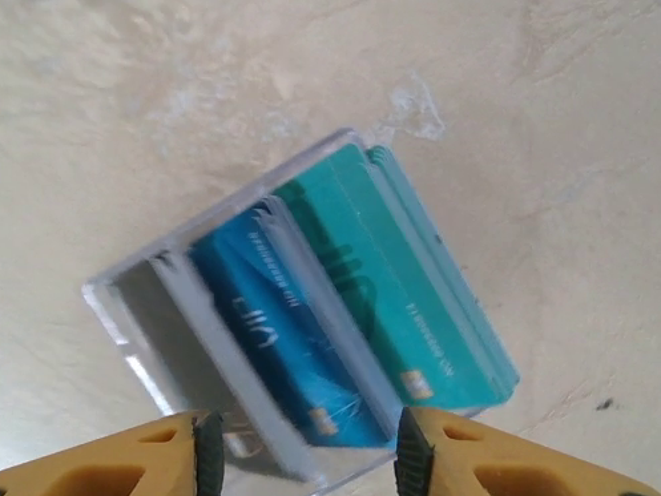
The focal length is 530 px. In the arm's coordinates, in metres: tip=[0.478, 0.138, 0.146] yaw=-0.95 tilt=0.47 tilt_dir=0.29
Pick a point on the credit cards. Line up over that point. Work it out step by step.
Credit cards: pixel (403, 289)
Going straight down, the gripper lands at: (270, 337)
Offset right in the image ≈ 0.039 m
Offset up in the image ≈ 0.017 m
Image right, in the arm's axes = (cos(yaw), sin(yaw)) = (cos(-0.95), sin(-0.95)) = (0.582, -0.813)
Image up, in the arm's axes = (-sin(yaw), cos(yaw)) = (0.813, 0.582)
Move = offset right × image right + offset up × image up = 0.039 × (0.582, -0.813) + 0.017 × (0.813, 0.582) = (0.037, -0.022) m
New position = tip + move = (0.478, 0.138) + (0.037, -0.022) = (0.515, 0.116) m
Distance to move = √(0.037² + (-0.022)²) = 0.043 m
Lined up before the move (within 0.02 m)? 0.043 ≥ 0.02, so no
